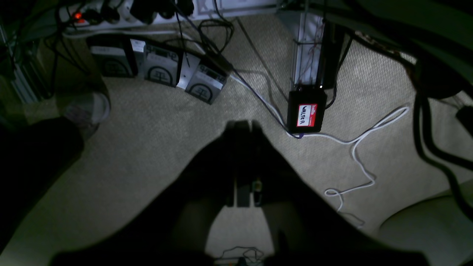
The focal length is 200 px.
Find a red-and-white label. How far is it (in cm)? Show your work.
Position in the image: (307, 114)
Endpoints: (305, 126), (308, 103)
Span in the image = sqrt((308 - 305)**2 + (126 - 103)**2) = 23 px
Physical span ~ 6.8 cm
Depth = focal length * physical span / span in the image = 200 * 6.8 / 23 = 59.1 cm
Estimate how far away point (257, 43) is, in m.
0.516
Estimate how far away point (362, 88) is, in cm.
60.5
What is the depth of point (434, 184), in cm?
81.9
